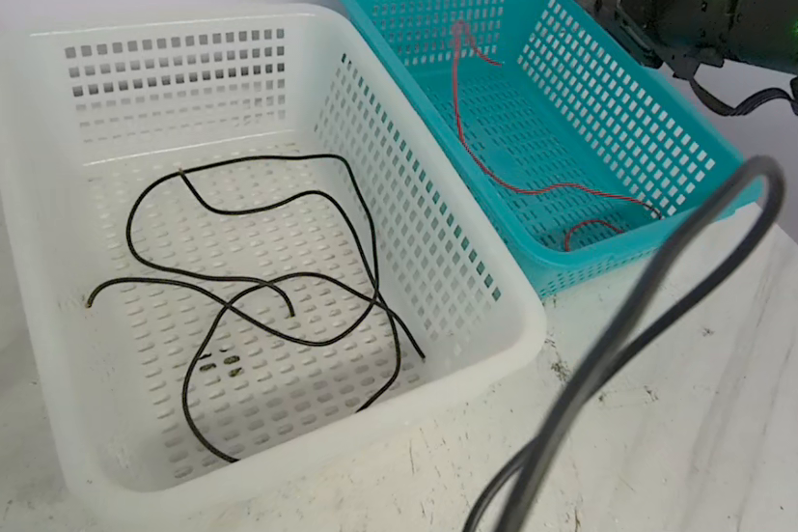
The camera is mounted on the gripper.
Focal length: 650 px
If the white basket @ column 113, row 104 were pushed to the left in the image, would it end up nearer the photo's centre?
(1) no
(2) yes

1

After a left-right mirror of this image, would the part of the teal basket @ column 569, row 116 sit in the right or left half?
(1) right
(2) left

2

